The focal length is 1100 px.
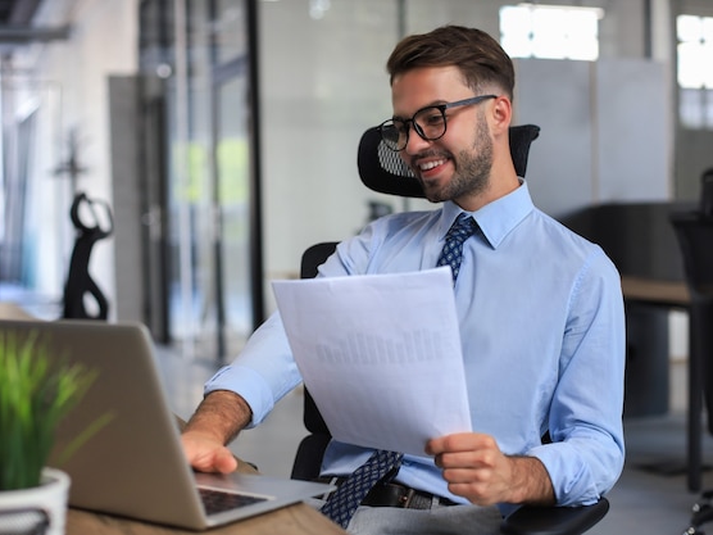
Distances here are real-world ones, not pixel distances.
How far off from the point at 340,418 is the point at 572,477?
32cm

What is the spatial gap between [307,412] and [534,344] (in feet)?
1.57

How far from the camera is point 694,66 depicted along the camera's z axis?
690cm

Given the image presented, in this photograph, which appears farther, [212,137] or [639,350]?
[212,137]

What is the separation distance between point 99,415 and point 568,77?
487 centimetres

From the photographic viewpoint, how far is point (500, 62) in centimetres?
179

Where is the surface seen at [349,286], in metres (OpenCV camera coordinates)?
(-0.01, 0.02, 1.21)

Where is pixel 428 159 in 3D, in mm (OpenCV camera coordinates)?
(115, -171, 1751)

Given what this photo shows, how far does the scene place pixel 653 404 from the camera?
5653 millimetres

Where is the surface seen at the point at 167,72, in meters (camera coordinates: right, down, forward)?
(-1.66, -1.71, 9.66)

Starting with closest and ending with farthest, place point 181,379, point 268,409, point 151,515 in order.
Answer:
1. point 151,515
2. point 268,409
3. point 181,379

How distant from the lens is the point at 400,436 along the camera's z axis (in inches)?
53.7

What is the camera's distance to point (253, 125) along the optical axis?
6956 millimetres

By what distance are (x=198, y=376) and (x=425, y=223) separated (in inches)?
228

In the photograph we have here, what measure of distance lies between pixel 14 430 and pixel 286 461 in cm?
383

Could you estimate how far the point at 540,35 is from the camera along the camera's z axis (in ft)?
17.2

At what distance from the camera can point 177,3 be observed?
932cm

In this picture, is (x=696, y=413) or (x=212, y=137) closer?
(x=696, y=413)

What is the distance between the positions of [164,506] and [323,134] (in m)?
5.63

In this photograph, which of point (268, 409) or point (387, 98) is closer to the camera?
point (268, 409)

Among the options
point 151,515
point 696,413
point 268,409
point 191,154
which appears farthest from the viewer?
point 191,154

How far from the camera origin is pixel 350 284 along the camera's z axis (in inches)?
47.7

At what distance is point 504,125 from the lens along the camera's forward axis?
180cm
